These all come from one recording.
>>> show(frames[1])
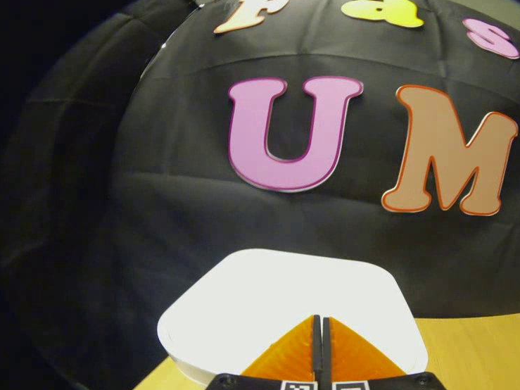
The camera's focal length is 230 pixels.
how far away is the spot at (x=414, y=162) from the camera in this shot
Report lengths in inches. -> Depth: 13.6 inches.
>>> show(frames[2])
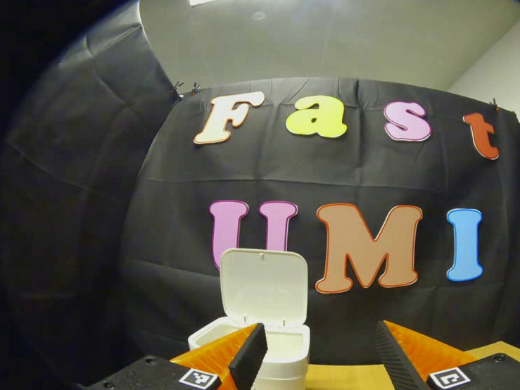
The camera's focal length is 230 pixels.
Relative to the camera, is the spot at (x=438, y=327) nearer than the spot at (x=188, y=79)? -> yes
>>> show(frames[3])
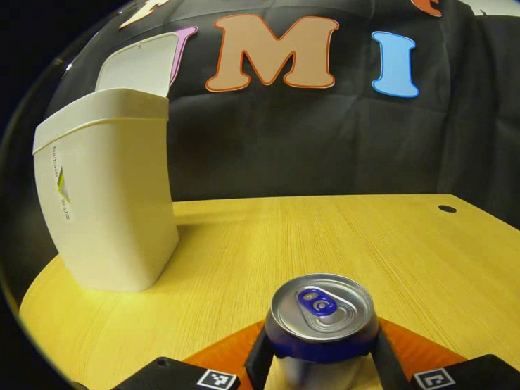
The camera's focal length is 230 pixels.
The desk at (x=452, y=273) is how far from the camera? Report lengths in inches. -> 7.9 inches from the camera.
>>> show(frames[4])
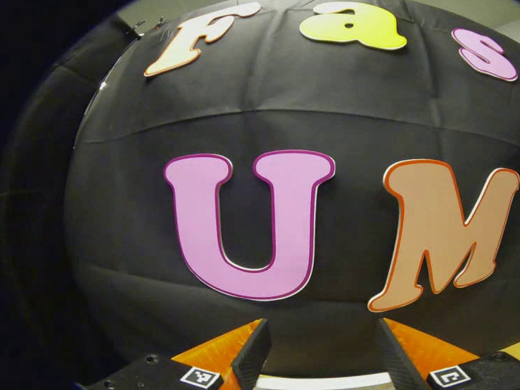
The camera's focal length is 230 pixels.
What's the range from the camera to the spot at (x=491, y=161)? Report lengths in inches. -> About 8.9 inches from the camera.
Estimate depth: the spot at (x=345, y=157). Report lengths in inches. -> The depth is 11.9 inches.
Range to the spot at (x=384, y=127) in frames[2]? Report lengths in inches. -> About 26.4 inches.
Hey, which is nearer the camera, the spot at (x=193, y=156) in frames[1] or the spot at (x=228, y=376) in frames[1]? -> The spot at (x=228, y=376) in frames[1] is closer to the camera.
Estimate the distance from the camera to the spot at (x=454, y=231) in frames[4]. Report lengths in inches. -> Looks like 9.8 inches.
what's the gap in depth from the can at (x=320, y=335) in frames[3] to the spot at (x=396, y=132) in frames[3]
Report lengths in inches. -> The spot at (x=396, y=132) in frames[3] is farther by 17.1 inches.
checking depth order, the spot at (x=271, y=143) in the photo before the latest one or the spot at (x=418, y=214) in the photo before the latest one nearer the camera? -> That would be the spot at (x=418, y=214) in the photo before the latest one.
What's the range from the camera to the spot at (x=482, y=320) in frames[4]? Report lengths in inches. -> Estimated at 9.3 inches.
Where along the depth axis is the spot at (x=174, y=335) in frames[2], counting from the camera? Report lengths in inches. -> 26.7 inches from the camera.
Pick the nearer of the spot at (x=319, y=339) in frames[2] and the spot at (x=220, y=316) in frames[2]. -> The spot at (x=319, y=339) in frames[2], by the look of it.
